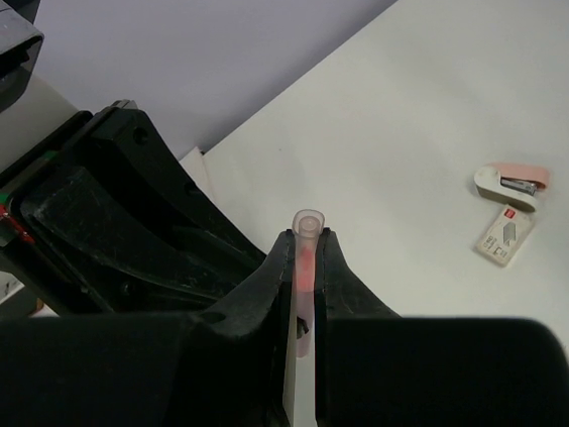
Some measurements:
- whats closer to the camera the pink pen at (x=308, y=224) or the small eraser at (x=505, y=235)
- the pink pen
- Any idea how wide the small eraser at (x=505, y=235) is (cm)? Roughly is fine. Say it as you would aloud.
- three centimetres
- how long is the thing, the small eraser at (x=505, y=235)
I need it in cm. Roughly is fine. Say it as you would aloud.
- five centimetres
